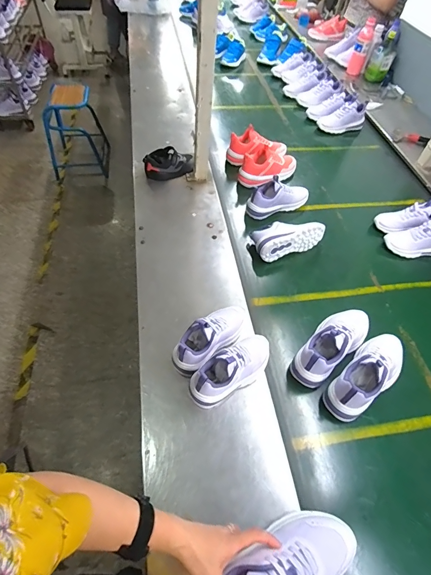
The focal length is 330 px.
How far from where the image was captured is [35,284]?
1.72m

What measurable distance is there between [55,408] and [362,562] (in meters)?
1.19

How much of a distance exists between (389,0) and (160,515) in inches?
111.18

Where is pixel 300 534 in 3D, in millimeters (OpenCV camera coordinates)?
(133, 387, 518)

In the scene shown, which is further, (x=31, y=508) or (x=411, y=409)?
(x=411, y=409)

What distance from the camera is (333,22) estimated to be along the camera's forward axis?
7.050ft

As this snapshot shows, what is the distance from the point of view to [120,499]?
42.4cm

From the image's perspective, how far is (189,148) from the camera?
1.31 meters

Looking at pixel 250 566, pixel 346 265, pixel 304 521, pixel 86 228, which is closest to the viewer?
pixel 250 566

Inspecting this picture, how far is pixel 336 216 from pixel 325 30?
1.82 meters

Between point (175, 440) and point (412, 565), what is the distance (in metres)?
0.47

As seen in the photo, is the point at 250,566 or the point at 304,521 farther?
the point at 304,521

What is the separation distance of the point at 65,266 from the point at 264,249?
130.5 cm

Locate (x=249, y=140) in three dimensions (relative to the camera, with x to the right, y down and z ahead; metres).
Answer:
(0.124, -0.542, 1.223)

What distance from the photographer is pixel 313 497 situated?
0.61 m

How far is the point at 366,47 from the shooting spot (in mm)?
1713

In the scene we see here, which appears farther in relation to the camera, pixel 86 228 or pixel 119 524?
pixel 86 228

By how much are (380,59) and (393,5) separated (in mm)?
665

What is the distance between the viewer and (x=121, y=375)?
4.938ft

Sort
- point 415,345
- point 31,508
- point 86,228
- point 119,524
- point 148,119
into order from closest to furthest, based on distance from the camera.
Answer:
point 31,508, point 119,524, point 415,345, point 148,119, point 86,228

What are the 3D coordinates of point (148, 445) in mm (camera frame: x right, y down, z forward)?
(-129, 302, 633)

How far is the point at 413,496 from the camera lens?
645 millimetres

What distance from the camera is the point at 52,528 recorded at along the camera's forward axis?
281 mm
